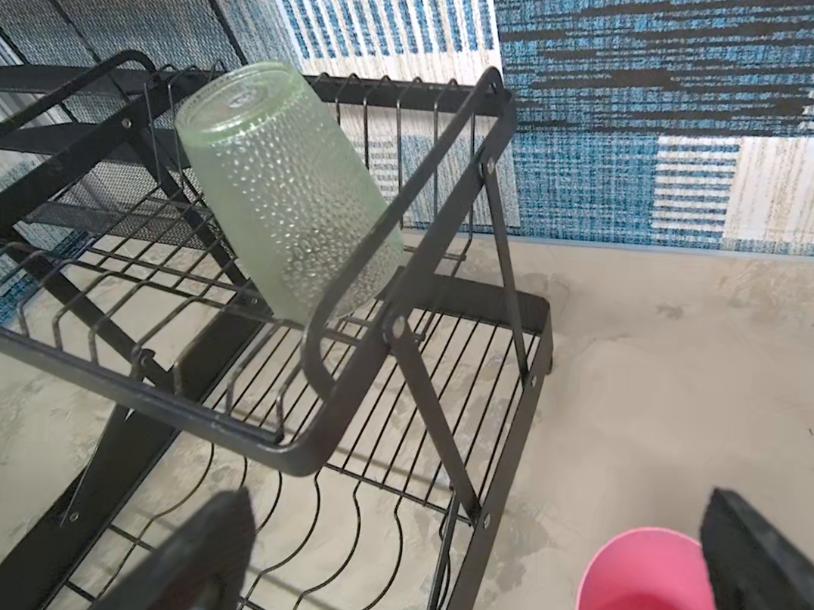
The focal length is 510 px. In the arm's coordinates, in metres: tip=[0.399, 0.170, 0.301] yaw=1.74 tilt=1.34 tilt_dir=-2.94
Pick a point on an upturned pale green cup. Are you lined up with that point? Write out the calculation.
Upturned pale green cup: at (292, 190)
Where the gripper would land, going straight down: below the picture
Offset right in the picture ≈ -0.076 m
Offset up in the picture ≈ 0.135 m
Picture right, in the arm's axes = (cos(yaw), sin(yaw)) = (cos(1.74), sin(1.74)) = (-0.168, 0.986)
Picture up, in the arm's axes = (-sin(yaw), cos(yaw)) = (-0.986, -0.168)
Move = offset right · picture right + offset up · picture up = -0.076 · (-0.168, 0.986) + 0.135 · (-0.986, -0.168) = (-0.120, -0.098) m
Target = tip + move = (0.399, 0.170) + (-0.120, -0.098) = (0.279, 0.072) m
Length of the move = √((-0.120)² + (-0.098)²) = 0.155 m
Lined up (within 0.02 m)? 0.155 ≥ 0.02, so no
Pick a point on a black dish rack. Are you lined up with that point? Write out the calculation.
Black dish rack: at (198, 409)
Where the gripper would land, going straight down: below the picture
Offset right in the picture ≈ -0.098 m
Offset up in the picture ≈ 0.056 m
Picture right, in the arm's axes = (cos(yaw), sin(yaw)) = (cos(1.74), sin(1.74)) = (-0.168, 0.986)
Picture up, in the arm's axes = (-sin(yaw), cos(yaw)) = (-0.986, -0.168)
Move = offset right · picture right + offset up · picture up = -0.098 · (-0.168, 0.986) + 0.056 · (-0.986, -0.168) = (-0.039, -0.106) m
Target = tip + move = (0.399, 0.170) + (-0.039, -0.106) = (0.360, 0.064) m
Length of the move = √((-0.039)² + (-0.106)²) = 0.113 m
Lined up (within 0.02 m)? 0.113 ≥ 0.02, so no
